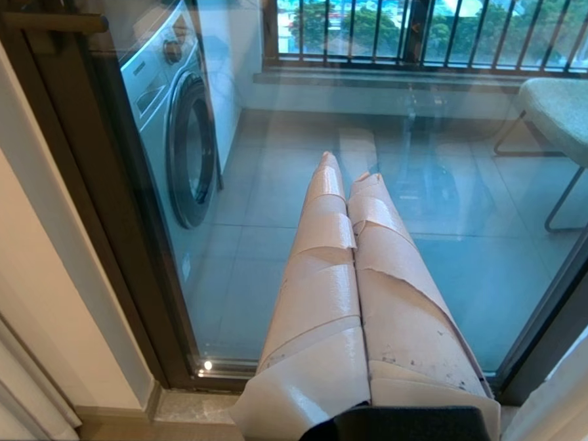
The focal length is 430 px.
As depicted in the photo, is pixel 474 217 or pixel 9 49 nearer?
pixel 9 49

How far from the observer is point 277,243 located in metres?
0.835

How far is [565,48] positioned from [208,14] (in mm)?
468

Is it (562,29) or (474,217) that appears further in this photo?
(474,217)

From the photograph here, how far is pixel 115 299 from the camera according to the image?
86.8 centimetres

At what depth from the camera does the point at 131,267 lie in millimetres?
819

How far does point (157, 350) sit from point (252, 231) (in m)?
0.440

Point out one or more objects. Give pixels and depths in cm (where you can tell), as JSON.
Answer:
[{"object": "door glass", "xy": [479, 276]}, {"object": "grey chair", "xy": [584, 112], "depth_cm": 58.7}, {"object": "stone sill", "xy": [196, 407], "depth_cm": 117.8}]

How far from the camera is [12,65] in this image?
0.547 m

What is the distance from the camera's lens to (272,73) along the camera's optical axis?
0.599m

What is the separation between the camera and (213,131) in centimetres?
67.4

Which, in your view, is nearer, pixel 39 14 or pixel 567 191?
pixel 39 14

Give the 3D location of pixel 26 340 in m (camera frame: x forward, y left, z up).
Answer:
(0.827, 0.519, -0.235)

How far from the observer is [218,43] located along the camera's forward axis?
574 millimetres

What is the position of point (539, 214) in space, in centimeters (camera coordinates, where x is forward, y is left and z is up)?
(72.4, -43.8, 0.9)

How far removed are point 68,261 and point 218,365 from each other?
23.25 inches

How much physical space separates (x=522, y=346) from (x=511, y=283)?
9.33 inches

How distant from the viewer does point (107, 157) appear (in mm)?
643
